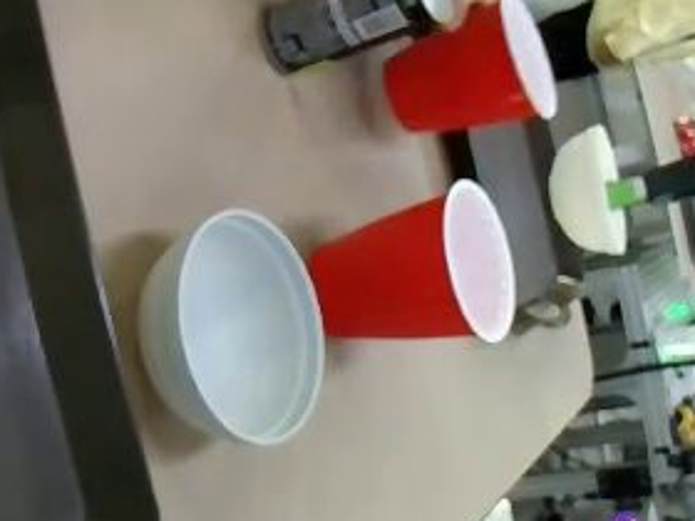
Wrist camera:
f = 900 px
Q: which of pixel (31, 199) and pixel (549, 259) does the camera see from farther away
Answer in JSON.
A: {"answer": "pixel (549, 259)"}
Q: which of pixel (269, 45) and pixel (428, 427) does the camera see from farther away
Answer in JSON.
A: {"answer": "pixel (428, 427)"}
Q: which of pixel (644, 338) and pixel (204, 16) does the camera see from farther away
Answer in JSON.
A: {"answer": "pixel (644, 338)"}
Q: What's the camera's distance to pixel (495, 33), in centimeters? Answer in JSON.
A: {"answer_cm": 58.2}
